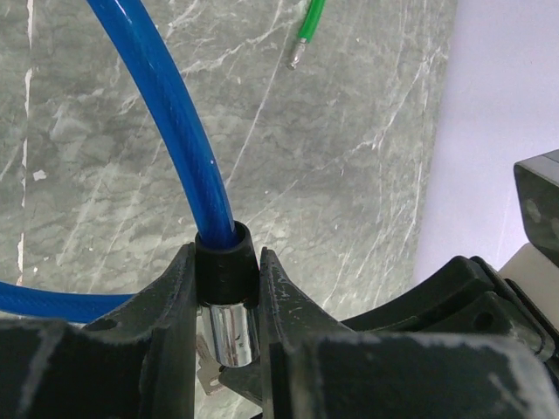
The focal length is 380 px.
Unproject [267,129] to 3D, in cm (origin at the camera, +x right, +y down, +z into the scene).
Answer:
(-1.2, -7.6, 36.0)

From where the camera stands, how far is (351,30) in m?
0.433

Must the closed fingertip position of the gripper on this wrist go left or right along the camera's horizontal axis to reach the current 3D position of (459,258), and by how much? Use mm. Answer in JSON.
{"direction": "right", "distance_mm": 98}

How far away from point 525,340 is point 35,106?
26.6 cm

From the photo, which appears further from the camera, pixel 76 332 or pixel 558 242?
pixel 558 242

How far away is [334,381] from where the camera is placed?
32mm

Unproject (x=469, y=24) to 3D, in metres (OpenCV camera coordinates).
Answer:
(0.323, -0.317, 0.667)

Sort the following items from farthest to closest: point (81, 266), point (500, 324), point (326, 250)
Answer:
point (326, 250) → point (81, 266) → point (500, 324)

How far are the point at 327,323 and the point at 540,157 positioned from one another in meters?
0.133

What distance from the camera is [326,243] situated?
46.4 centimetres

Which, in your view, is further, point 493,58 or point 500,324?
point 493,58

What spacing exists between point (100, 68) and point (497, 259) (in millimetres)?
642

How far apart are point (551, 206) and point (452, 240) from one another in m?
0.574

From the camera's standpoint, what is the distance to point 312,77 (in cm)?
39.6

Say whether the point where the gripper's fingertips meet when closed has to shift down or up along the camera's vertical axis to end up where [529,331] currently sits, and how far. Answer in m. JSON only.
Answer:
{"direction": "down", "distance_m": 0.023}

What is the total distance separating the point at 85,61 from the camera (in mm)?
232

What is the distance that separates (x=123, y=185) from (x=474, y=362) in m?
0.265

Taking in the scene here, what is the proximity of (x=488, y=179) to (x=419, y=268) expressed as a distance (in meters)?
0.187

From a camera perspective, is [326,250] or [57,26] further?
[326,250]

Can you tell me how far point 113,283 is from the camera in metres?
0.269

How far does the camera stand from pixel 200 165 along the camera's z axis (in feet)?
0.348

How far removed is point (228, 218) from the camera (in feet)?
0.391

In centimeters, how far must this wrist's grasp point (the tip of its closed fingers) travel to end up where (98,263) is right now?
15.8

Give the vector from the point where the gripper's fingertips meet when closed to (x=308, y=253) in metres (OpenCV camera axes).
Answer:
(0.051, 0.032, 0.291)

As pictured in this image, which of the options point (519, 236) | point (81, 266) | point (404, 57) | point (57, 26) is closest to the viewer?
point (57, 26)

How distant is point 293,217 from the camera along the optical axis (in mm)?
410

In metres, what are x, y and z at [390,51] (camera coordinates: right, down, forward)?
(0.144, -0.206, 0.503)
